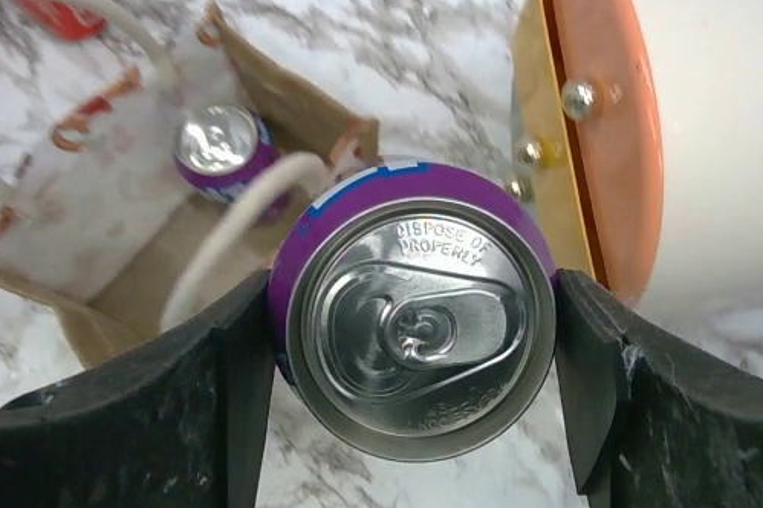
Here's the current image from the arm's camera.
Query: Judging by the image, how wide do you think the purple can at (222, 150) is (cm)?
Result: Approximately 6.2 cm.
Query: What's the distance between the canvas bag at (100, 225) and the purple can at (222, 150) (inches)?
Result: About 4.3 in, straight-line.
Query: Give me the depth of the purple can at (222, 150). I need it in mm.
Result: It's about 393 mm away.
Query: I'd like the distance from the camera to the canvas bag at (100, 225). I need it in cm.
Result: Somewhere near 41.4 cm.
